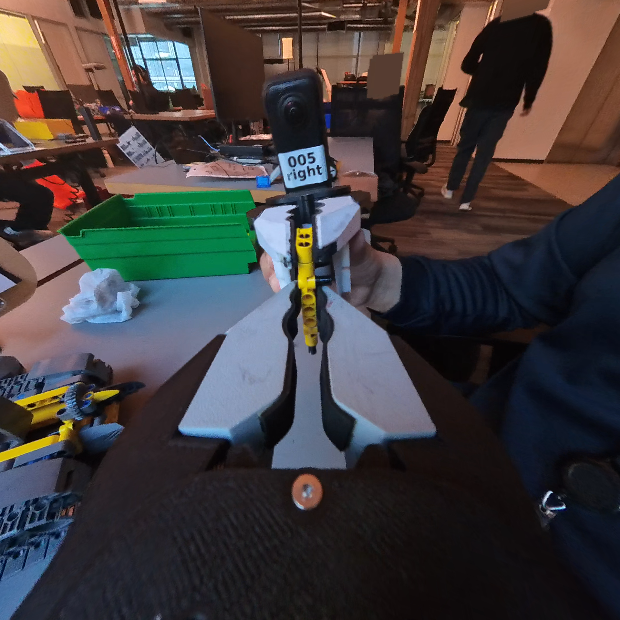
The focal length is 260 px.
Taking depth into account, the surface at column 453, row 538 and the surface at column 19, row 108 are 592 cm apart.
Of the surface at column 92, row 11 and the surface at column 19, row 108, the one farther from the camera is the surface at column 92, row 11.
The distance from the camera to the surface at column 588, row 319 is 21 cm.
From where the picture was taken, the surface at column 73, row 482 is about 18 cm away.
The surface at column 453, row 538 appears at a camera distance of 4 cm.
Between the surface at column 518, row 380 and the surface at column 304, row 290, the one more in the foreground is the surface at column 304, row 290.
